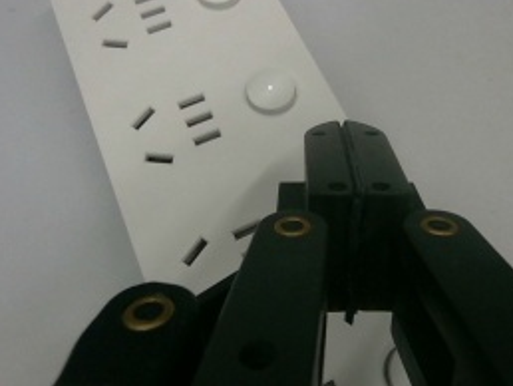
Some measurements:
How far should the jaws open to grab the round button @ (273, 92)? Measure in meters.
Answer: roughly 0.014 m
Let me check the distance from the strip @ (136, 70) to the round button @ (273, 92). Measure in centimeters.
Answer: Estimated: 4.2 cm.
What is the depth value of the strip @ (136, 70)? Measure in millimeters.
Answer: I'd estimate 130 mm.
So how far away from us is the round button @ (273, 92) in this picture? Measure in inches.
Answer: Approximately 5.0 in.
